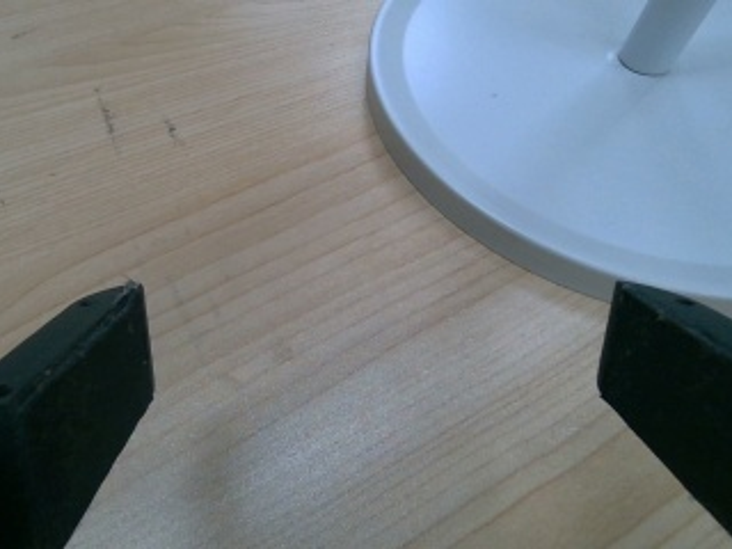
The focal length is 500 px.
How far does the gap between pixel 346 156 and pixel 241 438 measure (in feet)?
0.34

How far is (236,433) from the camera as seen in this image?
12.7cm

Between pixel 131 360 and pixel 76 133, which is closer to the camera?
pixel 131 360

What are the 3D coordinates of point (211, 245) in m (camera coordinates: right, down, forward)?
(-0.050, -0.009, 0.156)

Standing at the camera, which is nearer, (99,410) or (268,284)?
(99,410)

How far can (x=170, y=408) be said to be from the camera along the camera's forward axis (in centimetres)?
12.9

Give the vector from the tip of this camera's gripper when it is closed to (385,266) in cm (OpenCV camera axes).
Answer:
(0.7, -1.0, 4.2)

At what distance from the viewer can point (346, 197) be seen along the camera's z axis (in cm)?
17.0

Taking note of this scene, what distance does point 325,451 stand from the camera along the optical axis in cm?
12.6

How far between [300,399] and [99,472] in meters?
0.06

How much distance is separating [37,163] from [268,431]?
5.17 inches

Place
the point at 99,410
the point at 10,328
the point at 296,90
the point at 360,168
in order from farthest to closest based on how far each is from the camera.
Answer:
the point at 296,90 → the point at 360,168 → the point at 10,328 → the point at 99,410

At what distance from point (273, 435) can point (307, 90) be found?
0.14 meters

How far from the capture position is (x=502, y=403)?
13.6 cm

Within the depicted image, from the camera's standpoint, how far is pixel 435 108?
0.591ft

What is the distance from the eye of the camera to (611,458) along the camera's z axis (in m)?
0.13

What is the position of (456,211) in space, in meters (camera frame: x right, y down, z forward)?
(0.029, -0.020, 0.164)

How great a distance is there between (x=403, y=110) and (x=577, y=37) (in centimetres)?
8.4

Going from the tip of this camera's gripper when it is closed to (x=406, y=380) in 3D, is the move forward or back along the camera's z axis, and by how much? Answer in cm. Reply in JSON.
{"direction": "forward", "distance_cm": 2.4}

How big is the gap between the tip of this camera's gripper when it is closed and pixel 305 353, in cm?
3.4

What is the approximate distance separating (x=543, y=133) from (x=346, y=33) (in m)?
0.10

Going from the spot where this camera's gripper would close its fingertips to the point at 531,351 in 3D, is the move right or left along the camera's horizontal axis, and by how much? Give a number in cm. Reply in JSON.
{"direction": "right", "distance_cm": 4.7}

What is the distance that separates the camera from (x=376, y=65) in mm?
190

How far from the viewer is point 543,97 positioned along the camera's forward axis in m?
0.19

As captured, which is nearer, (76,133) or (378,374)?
(378,374)

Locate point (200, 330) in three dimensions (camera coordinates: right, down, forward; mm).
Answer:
(-48, 16, 141)

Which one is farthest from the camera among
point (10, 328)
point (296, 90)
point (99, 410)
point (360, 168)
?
point (296, 90)
